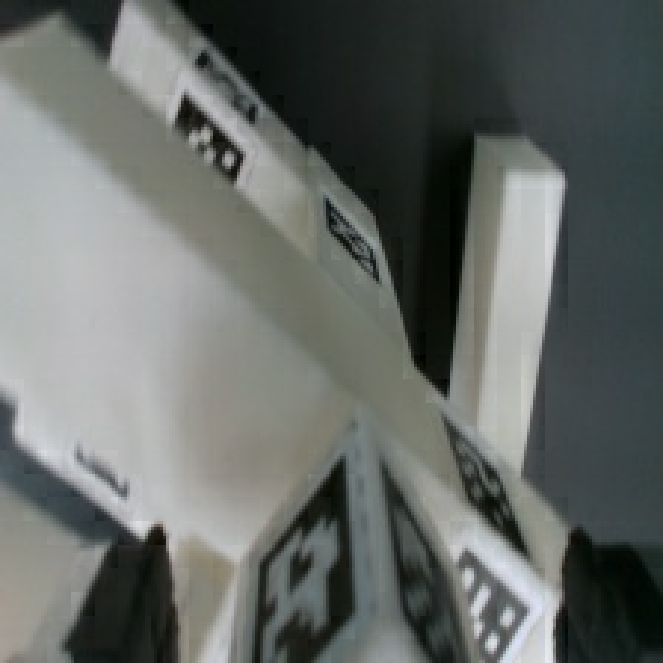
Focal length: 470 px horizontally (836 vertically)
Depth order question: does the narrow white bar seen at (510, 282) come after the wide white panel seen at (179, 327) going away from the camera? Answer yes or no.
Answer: Yes
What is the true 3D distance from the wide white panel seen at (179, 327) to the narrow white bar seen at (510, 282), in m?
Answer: 0.119 m
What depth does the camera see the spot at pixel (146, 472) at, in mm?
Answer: 86 mm
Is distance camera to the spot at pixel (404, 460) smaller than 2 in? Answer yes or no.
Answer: No
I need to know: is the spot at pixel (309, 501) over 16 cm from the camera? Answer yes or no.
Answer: No
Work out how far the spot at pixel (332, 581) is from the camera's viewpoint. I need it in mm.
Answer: 66 mm
